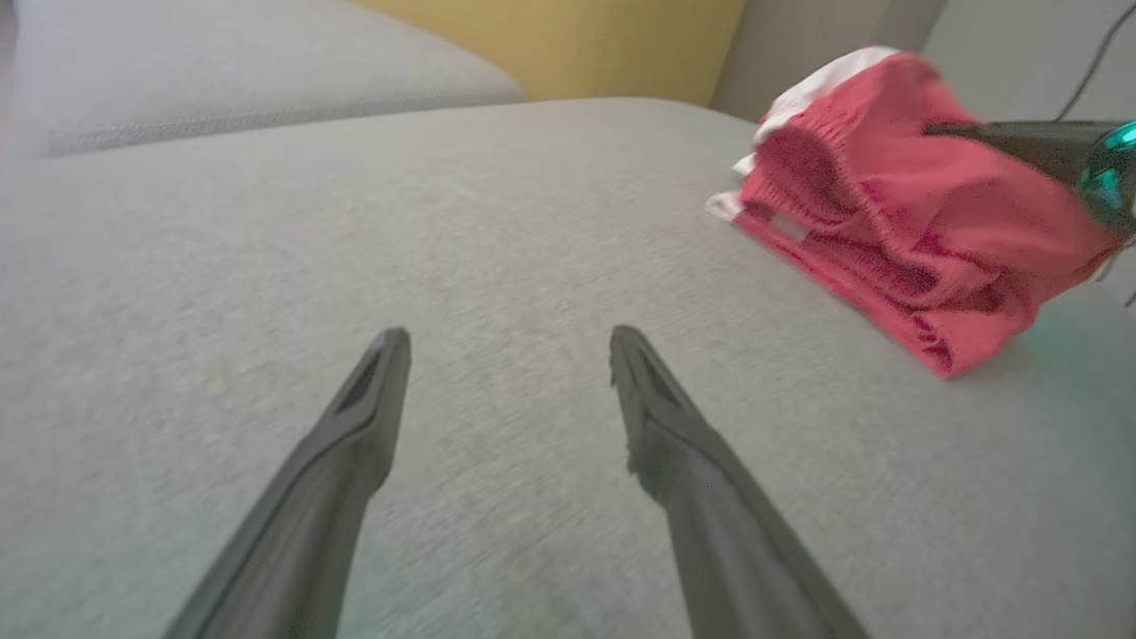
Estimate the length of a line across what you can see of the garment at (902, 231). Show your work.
Actual span: about 9.5 cm
Endpoints: (850, 304), (969, 139)
Apparent span = sqrt((969 - 850)^2 + (304 - 139)^2) = 203 px
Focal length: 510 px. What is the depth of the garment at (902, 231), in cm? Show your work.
Distance = focal length * actual span / apparent span = 510 * 9.5 / 203 = 23.9 cm
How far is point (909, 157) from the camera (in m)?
0.234
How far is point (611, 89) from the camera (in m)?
0.673
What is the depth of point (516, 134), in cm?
35.7
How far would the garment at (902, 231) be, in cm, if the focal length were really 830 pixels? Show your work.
Distance = focal length * actual span / apparent span = 830 * 9.5 / 203 = 38.8 cm
